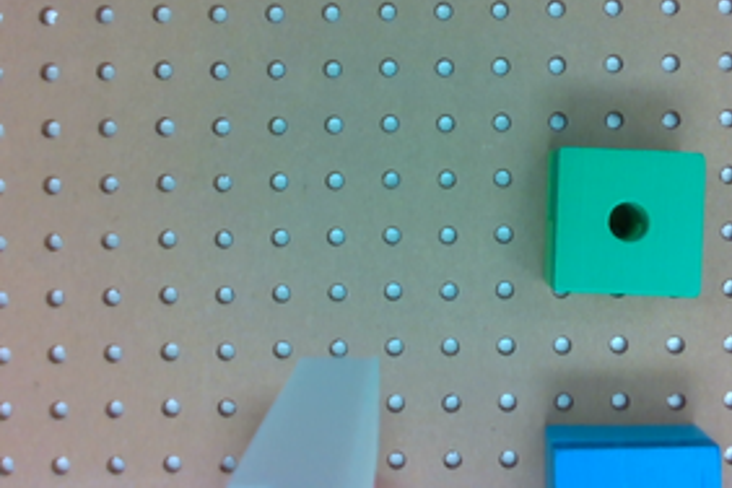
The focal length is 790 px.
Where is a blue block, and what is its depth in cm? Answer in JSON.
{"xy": [632, 458], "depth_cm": 33.0}
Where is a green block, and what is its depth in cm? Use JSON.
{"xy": [626, 221], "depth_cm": 35.2}
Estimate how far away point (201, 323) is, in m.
0.361
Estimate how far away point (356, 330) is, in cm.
36.0
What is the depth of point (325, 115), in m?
0.359
